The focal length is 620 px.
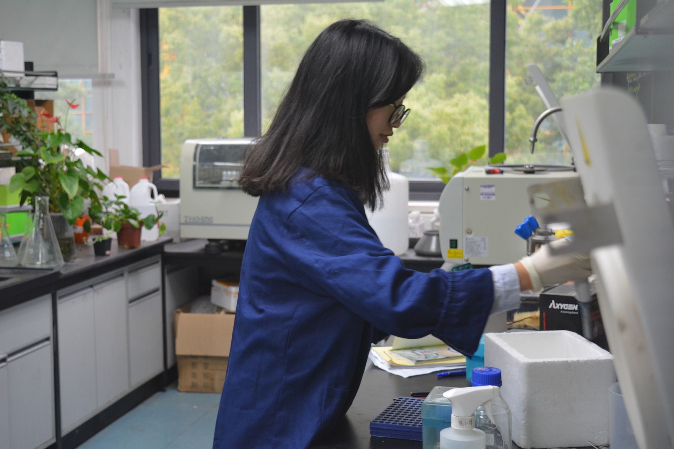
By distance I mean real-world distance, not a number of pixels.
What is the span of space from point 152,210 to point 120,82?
3.47 feet

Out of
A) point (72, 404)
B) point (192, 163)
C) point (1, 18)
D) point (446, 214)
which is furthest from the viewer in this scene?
point (1, 18)

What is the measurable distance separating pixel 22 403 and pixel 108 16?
98.9 inches

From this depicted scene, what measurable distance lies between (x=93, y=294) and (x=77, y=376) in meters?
0.35

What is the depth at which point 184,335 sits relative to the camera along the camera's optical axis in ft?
10.7

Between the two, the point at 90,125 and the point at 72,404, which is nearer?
the point at 72,404

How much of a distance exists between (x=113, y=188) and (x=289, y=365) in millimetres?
2691

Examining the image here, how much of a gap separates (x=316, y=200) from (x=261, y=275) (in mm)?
181

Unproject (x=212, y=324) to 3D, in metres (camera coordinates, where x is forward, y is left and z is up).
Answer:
(3.23, 0.65, -0.52)

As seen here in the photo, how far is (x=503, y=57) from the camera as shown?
3.60 meters

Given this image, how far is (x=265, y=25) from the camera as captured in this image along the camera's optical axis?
391cm

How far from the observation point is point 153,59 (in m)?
4.03

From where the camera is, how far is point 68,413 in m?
2.56

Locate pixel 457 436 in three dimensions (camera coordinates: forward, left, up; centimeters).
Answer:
(83, -16, -28)

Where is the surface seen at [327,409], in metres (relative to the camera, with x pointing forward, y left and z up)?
(1.01, 0.02, -0.30)

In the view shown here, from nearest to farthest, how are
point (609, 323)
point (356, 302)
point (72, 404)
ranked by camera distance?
point (609, 323), point (356, 302), point (72, 404)

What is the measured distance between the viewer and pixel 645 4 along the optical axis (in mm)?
1356

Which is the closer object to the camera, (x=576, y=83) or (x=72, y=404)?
(x=72, y=404)

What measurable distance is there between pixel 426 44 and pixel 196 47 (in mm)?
1472

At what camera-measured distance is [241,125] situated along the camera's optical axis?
4.02 m

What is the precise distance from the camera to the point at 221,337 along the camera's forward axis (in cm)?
323

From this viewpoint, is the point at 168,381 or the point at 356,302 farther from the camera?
the point at 168,381

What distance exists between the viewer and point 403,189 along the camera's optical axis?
3.05m
